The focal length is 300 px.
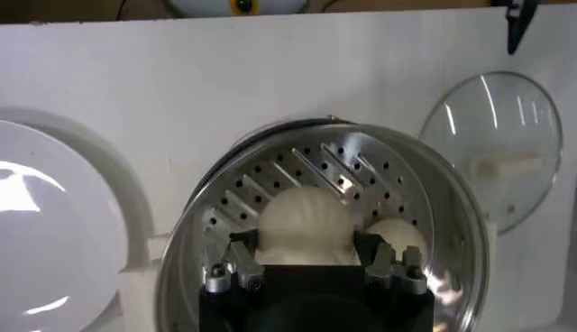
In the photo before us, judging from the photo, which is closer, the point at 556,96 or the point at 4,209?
the point at 4,209

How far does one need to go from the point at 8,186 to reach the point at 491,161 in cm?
68.8

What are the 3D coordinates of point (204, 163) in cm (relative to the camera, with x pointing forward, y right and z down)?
(41.8, -12.4, -0.5)

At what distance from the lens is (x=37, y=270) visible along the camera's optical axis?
0.40 meters

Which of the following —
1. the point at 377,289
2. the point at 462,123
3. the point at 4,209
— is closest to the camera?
the point at 377,289

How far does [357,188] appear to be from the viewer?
31.3 centimetres

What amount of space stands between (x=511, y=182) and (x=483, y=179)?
0.193ft

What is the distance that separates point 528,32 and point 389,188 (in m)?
0.40

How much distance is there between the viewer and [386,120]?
1.499ft

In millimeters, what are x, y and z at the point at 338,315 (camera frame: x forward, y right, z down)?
(126, 20, 63)

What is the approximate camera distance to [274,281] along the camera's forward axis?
0.15 meters

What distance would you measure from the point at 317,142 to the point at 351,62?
0.643ft

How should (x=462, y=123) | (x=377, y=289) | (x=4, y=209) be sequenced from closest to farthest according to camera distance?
(x=377, y=289) → (x=4, y=209) → (x=462, y=123)

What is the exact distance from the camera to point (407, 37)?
1.441ft

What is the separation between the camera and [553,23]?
1.565 ft

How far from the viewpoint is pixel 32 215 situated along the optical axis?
15.25 inches

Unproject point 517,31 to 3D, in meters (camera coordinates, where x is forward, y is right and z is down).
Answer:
(0.458, 0.354, -0.213)

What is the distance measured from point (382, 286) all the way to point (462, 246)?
203 mm

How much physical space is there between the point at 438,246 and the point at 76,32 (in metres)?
0.51

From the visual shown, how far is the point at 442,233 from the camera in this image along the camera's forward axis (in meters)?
0.33

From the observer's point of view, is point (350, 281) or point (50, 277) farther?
point (50, 277)

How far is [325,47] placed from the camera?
0.42 m

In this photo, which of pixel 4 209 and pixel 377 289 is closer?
pixel 377 289
